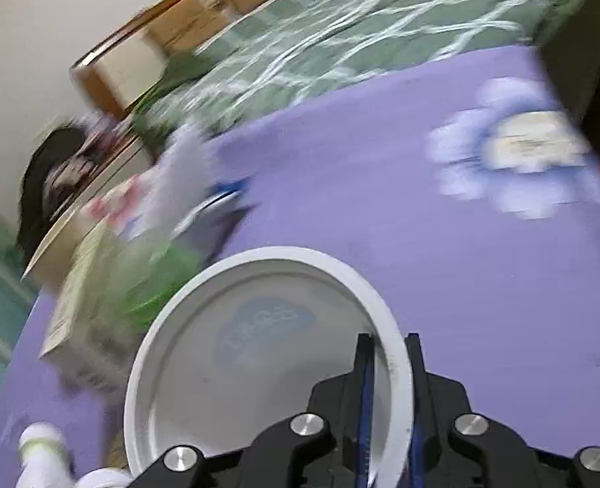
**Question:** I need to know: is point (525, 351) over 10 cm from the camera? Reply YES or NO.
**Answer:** YES

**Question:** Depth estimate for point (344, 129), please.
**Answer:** Roughly 32.6 cm

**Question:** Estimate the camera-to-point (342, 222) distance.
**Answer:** Roughly 26.1 cm

